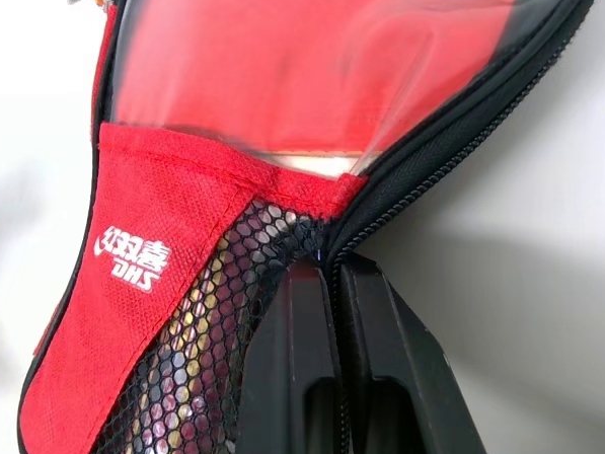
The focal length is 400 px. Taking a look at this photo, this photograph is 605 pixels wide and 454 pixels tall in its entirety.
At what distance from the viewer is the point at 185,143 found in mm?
120

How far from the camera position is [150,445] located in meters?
0.101

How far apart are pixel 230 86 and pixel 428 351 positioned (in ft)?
0.327

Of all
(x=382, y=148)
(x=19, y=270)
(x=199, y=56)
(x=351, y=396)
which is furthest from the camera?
(x=19, y=270)

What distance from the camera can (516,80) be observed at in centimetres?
8.3

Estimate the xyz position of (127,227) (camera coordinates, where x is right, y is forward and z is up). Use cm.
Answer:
(-6.0, 13.6, 0.0)

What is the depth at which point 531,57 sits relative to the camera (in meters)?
0.082

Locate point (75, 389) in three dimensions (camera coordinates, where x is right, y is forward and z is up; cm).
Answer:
(-7.4, 12.7, -5.3)

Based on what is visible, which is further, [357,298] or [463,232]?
[463,232]

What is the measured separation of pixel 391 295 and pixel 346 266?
1.1cm

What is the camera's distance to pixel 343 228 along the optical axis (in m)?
0.089

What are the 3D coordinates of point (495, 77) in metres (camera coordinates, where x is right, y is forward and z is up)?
(0.039, 0.082, 0.030)

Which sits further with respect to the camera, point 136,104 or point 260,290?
point 136,104

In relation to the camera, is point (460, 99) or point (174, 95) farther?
point (174, 95)

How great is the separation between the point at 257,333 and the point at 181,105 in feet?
0.309

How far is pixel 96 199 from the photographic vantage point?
0.520 feet

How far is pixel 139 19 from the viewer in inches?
6.05

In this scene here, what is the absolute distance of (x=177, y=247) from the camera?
0.110 metres

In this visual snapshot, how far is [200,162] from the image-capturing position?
113mm

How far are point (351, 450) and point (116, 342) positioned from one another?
0.272 feet

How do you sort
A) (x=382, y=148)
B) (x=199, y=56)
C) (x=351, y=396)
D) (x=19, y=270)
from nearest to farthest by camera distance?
(x=351, y=396) < (x=382, y=148) < (x=199, y=56) < (x=19, y=270)
